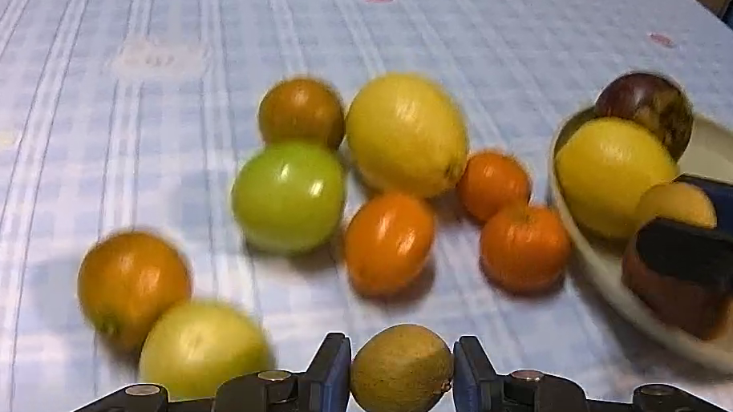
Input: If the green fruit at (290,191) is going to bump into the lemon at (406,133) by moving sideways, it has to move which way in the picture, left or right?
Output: right
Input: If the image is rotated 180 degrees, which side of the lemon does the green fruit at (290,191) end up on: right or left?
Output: right
